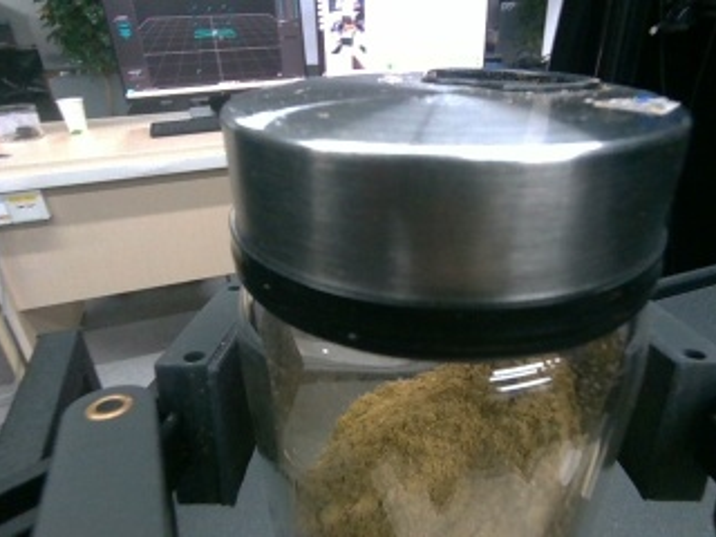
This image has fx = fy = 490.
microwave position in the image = Not in this picture
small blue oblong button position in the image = No small blue oblong button in this image
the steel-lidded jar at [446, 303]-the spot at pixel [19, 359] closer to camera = steel-lidded jar at [446, 303]
